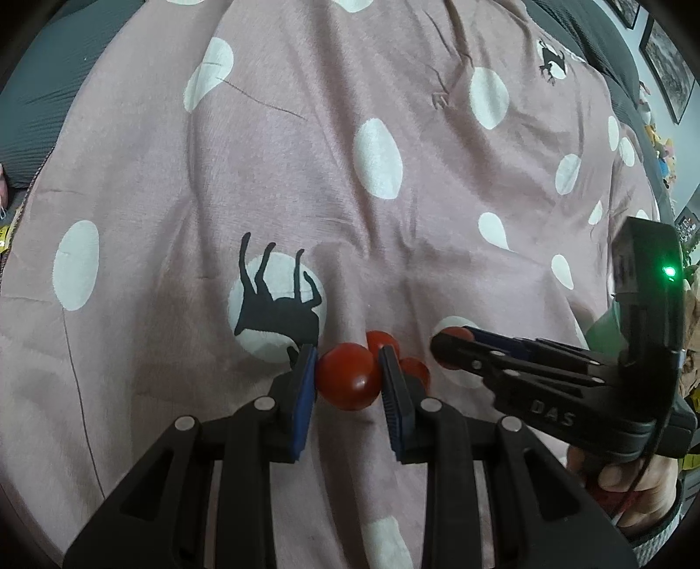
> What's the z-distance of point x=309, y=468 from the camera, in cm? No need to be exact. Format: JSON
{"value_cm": 13}
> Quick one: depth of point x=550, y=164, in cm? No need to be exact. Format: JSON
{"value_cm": 27}
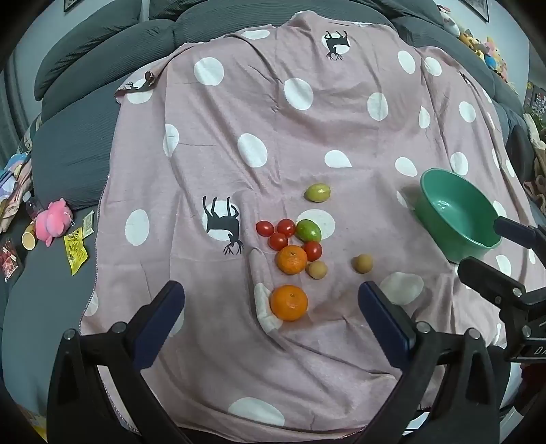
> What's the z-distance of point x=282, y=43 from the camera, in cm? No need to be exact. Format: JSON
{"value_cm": 32}
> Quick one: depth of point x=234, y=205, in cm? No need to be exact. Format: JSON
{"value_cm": 36}
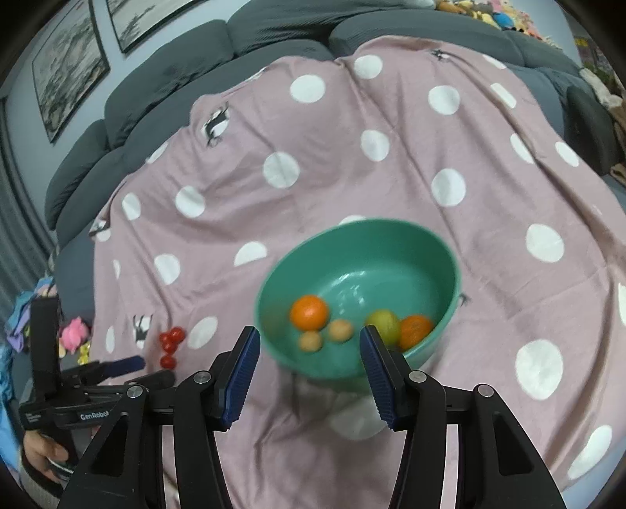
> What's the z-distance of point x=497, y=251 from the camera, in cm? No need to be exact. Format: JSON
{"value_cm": 27}
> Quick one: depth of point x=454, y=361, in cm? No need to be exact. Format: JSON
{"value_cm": 19}
